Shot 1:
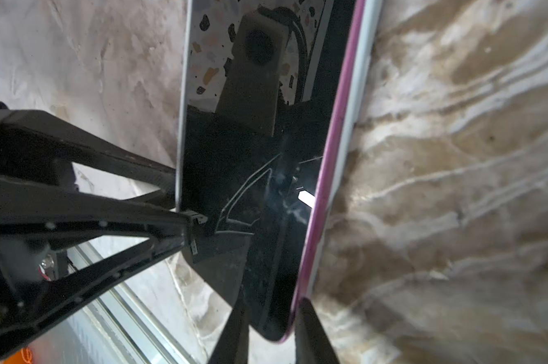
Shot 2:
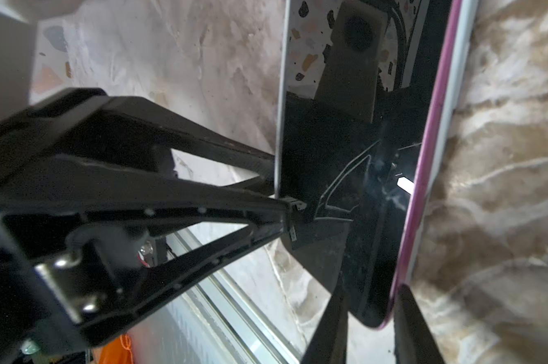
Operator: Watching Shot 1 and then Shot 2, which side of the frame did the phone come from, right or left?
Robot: left
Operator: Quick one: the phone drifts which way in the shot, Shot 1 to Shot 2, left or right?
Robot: right
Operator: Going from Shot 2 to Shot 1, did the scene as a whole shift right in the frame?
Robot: no
